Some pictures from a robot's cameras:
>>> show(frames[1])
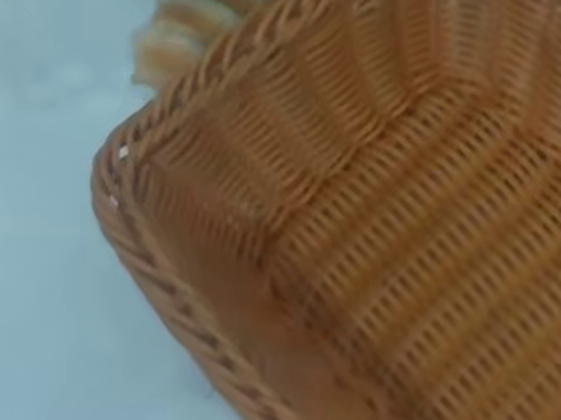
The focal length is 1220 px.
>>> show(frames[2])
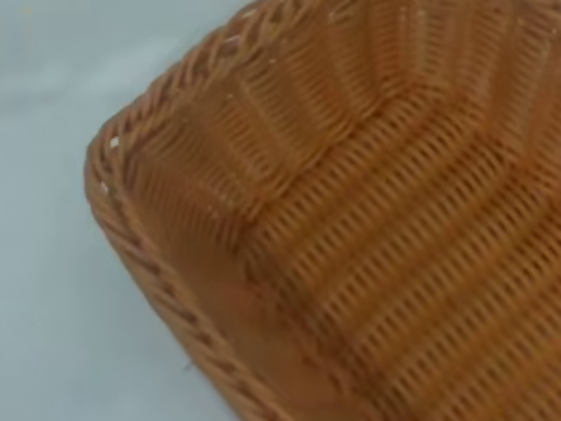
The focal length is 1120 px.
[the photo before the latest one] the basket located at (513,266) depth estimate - 48.1 cm.
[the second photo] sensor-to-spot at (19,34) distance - 57.3 cm.
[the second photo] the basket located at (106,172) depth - 43.0 cm.
